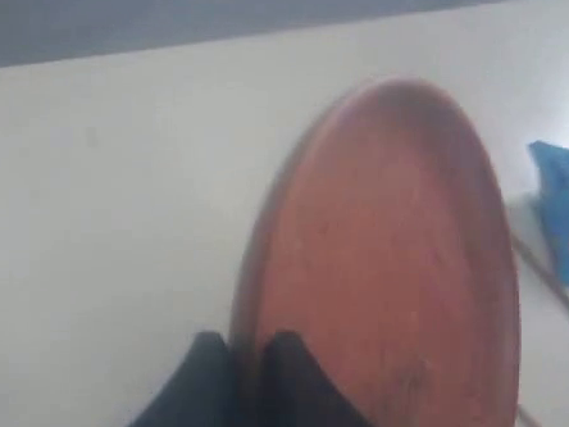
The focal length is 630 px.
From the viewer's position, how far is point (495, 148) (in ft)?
2.075

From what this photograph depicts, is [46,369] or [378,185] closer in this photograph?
[378,185]

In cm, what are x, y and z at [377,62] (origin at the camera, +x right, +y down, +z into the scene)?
(9.2, -15.1, 64.0)

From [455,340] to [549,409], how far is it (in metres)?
0.318

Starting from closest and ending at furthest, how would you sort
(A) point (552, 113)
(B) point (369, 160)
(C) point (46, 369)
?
(B) point (369, 160)
(C) point (46, 369)
(A) point (552, 113)

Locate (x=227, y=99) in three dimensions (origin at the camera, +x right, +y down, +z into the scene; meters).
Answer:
(-0.048, -0.095, 0.527)

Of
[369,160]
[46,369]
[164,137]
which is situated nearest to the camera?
[369,160]

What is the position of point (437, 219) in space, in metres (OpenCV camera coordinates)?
(0.050, 0.002, 0.208)

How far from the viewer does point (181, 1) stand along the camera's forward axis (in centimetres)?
64.1

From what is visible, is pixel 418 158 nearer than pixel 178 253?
Yes

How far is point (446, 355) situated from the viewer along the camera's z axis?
20.3cm

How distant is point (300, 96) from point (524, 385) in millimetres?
295

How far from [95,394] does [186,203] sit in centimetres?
15.2

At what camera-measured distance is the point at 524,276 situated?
54.7 cm

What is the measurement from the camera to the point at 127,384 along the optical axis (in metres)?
0.360

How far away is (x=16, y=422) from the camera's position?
12.81 inches

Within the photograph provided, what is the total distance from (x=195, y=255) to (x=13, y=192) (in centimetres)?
12.4

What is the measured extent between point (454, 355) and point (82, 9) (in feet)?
1.635

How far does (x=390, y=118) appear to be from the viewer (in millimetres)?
190

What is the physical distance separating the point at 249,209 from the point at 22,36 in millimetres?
276

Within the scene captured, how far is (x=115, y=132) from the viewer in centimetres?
46.1

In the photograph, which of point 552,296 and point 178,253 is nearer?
point 178,253

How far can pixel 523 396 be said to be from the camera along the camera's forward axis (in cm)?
47.2
